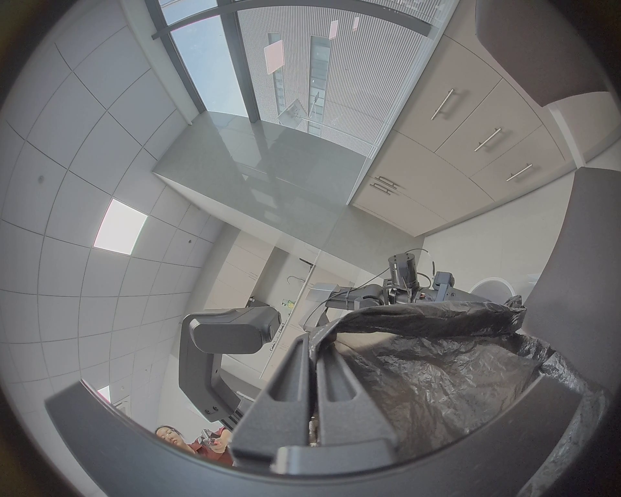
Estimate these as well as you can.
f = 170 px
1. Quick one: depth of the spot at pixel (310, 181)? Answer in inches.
54.0 inches
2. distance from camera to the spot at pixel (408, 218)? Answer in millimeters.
1148 millimeters
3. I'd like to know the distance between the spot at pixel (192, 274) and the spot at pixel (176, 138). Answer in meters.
2.333 meters
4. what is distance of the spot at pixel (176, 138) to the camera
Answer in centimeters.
139.0 centimeters
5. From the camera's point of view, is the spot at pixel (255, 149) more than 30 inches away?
Yes
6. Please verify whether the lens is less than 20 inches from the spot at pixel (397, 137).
No
